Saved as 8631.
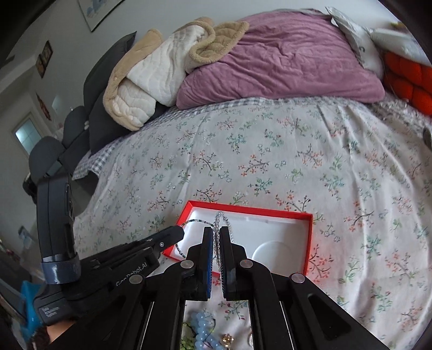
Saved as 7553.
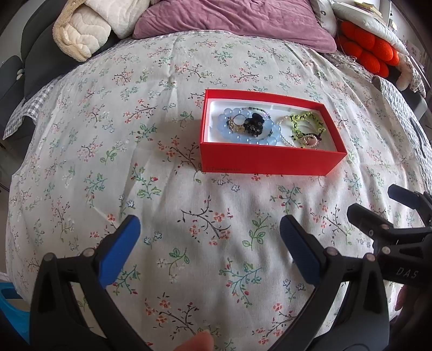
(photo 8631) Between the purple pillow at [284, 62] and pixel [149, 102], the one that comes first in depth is the purple pillow at [284, 62].
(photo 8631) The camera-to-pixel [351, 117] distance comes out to 272 mm.
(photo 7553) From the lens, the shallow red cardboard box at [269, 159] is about 172 mm away.
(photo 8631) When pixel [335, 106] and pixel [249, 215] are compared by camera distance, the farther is pixel [335, 106].
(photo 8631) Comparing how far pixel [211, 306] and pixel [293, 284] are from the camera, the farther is pixel [211, 306].
